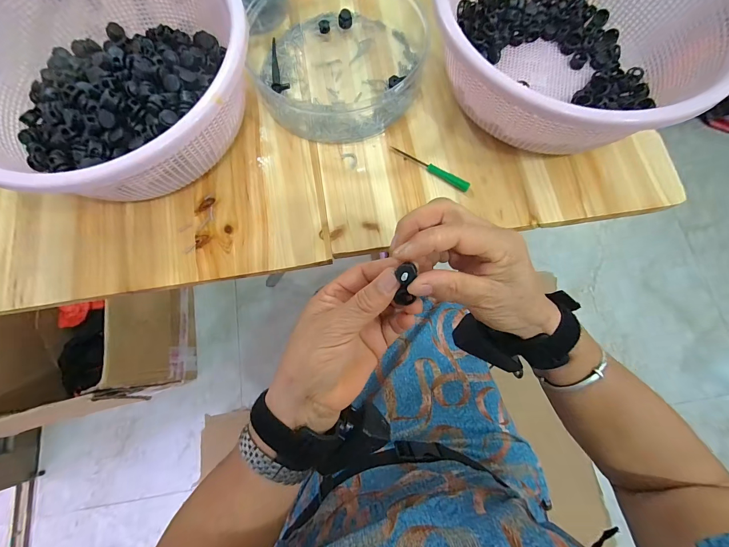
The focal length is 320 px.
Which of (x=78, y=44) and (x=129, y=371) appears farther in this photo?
(x=129, y=371)

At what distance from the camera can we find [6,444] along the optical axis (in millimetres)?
914

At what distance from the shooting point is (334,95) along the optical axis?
374 millimetres

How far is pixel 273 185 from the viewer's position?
352mm

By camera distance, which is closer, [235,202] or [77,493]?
[235,202]

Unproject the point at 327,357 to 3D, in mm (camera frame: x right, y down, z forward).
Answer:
(-25, 57, 215)

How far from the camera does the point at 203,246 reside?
335 mm

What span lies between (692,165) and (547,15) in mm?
1502

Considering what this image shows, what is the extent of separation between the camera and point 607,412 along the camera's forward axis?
25.6cm

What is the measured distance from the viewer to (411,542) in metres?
0.225

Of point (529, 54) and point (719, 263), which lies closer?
point (529, 54)

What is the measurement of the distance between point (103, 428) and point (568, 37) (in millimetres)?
1443

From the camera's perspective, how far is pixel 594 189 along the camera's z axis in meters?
0.343

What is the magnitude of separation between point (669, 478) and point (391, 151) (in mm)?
378

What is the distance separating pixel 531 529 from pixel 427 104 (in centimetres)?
41.3

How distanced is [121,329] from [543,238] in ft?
4.484

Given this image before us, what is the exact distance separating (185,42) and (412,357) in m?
0.514

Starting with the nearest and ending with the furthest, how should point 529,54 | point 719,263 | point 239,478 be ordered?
1. point 239,478
2. point 529,54
3. point 719,263

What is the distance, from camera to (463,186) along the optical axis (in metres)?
0.341

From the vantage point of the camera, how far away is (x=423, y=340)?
545 millimetres

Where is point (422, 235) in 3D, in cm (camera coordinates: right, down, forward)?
(3.8, -2.5, 21.0)

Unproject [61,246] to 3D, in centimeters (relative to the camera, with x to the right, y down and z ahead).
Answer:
(-32.1, -2.8, 33.7)

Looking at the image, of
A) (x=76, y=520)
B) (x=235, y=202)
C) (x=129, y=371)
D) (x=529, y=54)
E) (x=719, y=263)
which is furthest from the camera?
(x=719, y=263)
